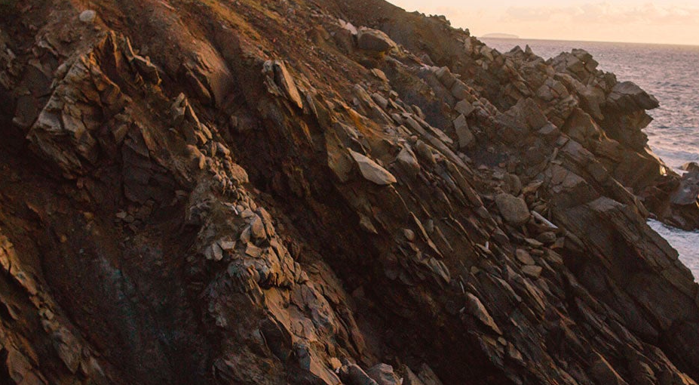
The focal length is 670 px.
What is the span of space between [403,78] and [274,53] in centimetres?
856

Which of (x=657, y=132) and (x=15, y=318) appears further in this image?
(x=657, y=132)

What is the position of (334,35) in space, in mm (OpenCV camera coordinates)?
(-578, -7170, 30478)

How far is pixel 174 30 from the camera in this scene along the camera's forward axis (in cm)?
2098

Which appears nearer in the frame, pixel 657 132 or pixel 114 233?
pixel 114 233

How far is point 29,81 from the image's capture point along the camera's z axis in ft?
59.5

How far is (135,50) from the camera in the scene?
20149 millimetres

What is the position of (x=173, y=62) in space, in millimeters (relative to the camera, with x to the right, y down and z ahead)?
(-4971, -3819, 20194)

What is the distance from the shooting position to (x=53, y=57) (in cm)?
1851

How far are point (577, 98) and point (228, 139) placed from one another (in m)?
22.9

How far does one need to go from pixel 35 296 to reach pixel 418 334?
9.15 meters

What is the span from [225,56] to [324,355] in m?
10.3

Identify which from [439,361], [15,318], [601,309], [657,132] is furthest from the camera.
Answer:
[657,132]

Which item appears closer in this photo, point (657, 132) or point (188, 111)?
point (188, 111)

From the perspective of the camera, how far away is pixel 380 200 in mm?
19570

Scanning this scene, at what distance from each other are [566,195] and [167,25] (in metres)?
16.0

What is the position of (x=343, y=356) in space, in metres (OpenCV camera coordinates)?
(-0.04, 3.83, 16.55)

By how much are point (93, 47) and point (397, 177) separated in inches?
353

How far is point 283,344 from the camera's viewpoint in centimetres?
1574

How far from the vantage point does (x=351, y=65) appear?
27870 millimetres

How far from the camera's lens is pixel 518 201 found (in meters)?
23.8

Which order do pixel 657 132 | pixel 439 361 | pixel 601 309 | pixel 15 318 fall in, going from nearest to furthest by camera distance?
pixel 15 318, pixel 439 361, pixel 601 309, pixel 657 132

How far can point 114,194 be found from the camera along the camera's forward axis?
17746 millimetres
